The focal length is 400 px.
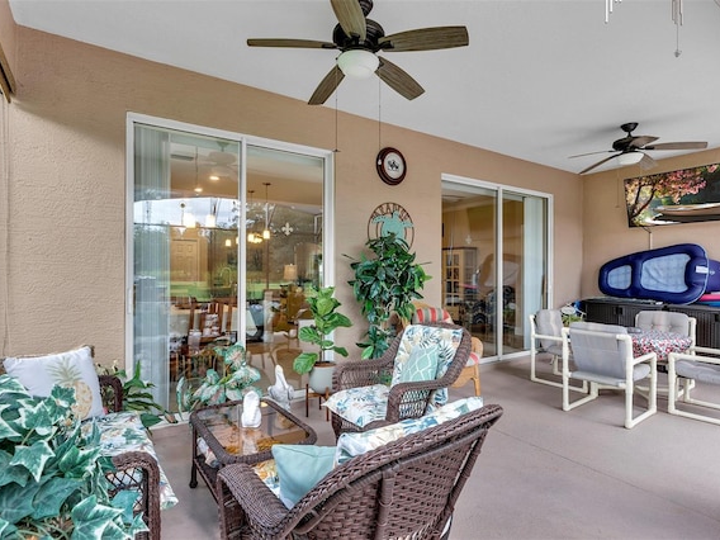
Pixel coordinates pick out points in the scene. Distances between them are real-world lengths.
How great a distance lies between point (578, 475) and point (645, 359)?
5.48 ft

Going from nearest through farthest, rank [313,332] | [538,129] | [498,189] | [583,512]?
[583,512]
[313,332]
[538,129]
[498,189]

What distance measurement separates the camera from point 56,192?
287cm

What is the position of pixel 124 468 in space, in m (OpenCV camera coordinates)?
(-0.92, 0.78, 1.56)

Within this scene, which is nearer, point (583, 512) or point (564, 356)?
point (583, 512)

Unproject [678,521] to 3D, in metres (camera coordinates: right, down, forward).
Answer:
(1.70, 1.34, 2.13)

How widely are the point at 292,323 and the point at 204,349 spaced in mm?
907

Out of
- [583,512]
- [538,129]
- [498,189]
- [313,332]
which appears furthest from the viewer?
[498,189]

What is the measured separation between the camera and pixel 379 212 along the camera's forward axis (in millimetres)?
4590

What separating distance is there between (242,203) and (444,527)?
123 inches

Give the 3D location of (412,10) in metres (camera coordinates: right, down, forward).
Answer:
(0.35, -1.71, 2.62)

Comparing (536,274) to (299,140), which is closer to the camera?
(299,140)

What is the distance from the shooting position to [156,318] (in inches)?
133

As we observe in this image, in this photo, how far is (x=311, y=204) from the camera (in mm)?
4268

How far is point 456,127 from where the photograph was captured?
475 cm

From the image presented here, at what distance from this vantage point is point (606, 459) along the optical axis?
2.83 metres

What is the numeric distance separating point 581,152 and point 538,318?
2.57 m

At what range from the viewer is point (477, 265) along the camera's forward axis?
5877mm

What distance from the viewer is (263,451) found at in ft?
6.68

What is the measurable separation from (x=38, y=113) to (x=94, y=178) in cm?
53

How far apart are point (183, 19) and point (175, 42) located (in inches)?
12.9

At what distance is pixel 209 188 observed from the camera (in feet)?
11.9

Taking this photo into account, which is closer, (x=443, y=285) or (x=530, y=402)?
(x=530, y=402)
